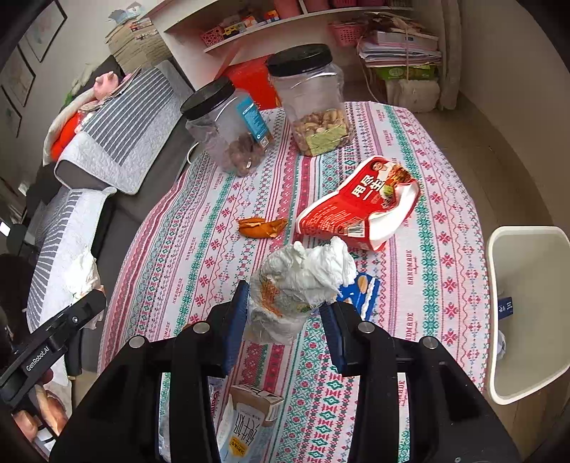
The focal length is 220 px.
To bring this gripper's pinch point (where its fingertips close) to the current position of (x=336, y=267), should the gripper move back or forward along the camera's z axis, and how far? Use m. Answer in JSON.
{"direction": "back", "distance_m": 0.045}

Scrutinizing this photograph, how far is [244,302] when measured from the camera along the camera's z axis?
101mm

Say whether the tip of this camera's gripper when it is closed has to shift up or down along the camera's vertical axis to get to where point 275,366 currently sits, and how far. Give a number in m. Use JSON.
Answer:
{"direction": "down", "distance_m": 0.111}

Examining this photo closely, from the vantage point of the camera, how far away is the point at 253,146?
351 millimetres

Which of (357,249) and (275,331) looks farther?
(357,249)

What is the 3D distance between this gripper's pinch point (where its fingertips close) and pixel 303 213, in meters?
0.127

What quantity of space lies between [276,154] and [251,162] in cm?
4.8

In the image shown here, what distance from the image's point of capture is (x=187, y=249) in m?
0.334

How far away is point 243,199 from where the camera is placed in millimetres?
350

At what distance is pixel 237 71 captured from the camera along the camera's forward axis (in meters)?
0.778

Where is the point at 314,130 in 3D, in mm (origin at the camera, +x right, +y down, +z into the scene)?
(44, -156, 308)

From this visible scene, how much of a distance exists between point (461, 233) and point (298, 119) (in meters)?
0.276

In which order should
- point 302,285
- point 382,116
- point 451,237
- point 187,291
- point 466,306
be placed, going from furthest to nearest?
point 382,116
point 187,291
point 451,237
point 466,306
point 302,285

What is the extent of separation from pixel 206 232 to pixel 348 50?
1127mm

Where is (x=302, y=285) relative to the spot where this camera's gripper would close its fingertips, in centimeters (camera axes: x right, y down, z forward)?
(0.6, -1.5, -4.2)

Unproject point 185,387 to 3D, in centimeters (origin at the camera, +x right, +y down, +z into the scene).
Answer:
(-2.9, 4.4, 4.6)

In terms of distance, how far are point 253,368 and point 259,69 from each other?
3.056 ft

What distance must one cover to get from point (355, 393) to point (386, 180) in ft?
0.766

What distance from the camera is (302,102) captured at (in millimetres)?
267

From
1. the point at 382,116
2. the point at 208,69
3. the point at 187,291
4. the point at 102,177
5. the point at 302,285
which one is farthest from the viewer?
the point at 208,69

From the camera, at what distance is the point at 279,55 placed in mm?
239

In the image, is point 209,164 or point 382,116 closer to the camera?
point 382,116

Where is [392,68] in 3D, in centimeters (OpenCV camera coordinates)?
(38.9, -59.6, 56.2)

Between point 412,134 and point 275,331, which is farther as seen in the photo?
point 412,134

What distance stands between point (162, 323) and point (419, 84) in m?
1.020

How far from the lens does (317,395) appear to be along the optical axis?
0.179 m

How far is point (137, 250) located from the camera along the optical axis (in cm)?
38.7
